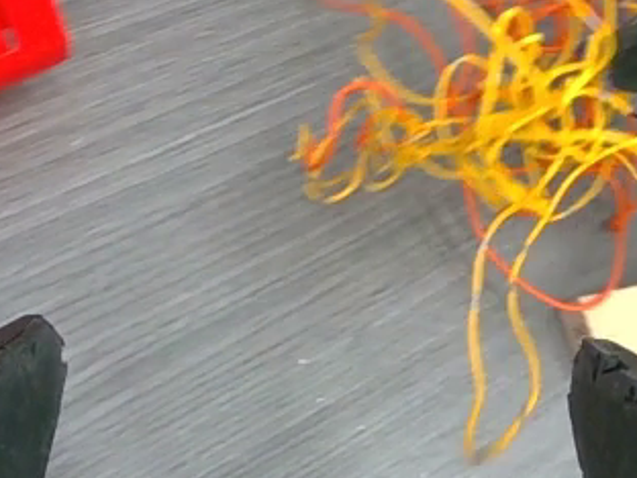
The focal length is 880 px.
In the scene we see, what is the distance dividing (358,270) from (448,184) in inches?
1.84

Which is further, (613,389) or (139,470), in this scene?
(139,470)

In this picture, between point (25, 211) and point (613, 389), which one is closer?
point (613, 389)

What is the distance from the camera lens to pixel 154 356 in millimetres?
254

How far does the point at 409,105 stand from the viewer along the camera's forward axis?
309 millimetres

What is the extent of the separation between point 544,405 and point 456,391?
0.030 meters

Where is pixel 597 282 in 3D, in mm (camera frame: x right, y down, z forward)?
(95, 15, 299)

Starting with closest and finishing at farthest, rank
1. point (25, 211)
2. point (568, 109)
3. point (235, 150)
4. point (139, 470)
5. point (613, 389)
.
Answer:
point (613, 389) → point (568, 109) → point (139, 470) → point (25, 211) → point (235, 150)

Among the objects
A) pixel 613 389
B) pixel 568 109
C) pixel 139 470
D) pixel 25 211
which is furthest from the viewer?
pixel 25 211

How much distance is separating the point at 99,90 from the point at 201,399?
0.341 feet

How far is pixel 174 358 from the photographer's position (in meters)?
0.255

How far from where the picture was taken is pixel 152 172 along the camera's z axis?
27.6cm

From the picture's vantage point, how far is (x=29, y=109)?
0.274 meters

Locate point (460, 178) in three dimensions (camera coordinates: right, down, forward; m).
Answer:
(0.049, -0.021, 0.301)

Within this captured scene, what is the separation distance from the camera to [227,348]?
0.260 meters

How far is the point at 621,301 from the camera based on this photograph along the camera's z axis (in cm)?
28.2

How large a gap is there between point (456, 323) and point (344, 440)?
54 millimetres

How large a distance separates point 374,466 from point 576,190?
0.125 meters

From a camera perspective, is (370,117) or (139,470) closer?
(139,470)

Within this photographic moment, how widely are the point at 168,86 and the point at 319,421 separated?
11.8 cm

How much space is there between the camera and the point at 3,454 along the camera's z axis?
121 millimetres

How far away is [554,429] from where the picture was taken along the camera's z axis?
0.902ft

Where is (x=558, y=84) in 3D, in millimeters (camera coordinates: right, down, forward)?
(59, -38, 216)
